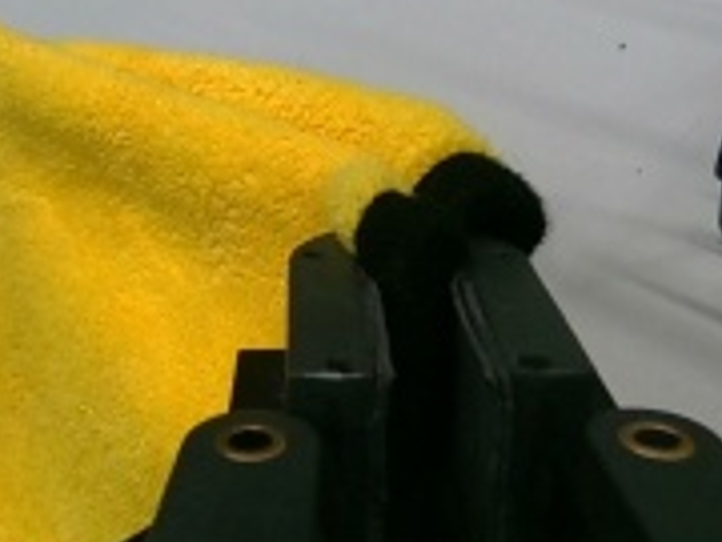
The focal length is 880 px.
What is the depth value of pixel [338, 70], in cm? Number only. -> 32.9
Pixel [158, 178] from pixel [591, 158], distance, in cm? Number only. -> 17.3
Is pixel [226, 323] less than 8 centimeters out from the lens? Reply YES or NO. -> NO
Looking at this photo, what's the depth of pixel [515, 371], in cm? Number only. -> 7.3
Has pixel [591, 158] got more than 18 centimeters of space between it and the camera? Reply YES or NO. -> YES
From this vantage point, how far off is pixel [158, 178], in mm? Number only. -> 134
